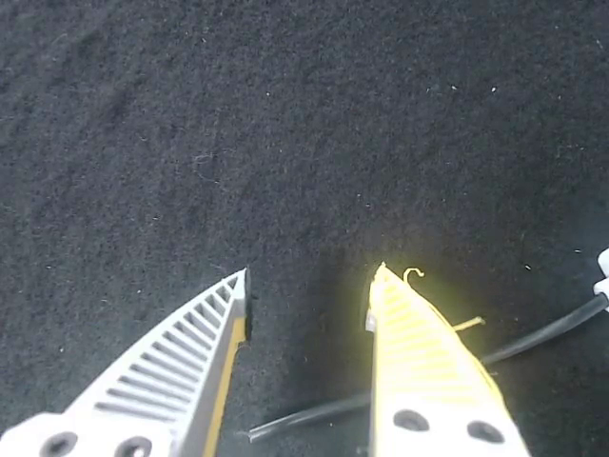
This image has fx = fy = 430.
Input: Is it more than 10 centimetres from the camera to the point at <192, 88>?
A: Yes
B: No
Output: A
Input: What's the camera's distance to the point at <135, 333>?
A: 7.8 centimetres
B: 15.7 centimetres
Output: B
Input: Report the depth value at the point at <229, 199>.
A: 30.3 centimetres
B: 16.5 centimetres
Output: B
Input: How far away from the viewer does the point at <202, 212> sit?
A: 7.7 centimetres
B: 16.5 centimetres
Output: B
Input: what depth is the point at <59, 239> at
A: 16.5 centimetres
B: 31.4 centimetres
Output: A
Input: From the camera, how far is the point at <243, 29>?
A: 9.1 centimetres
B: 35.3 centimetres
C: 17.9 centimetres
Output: C
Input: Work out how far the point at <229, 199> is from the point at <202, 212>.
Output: 1.2 centimetres
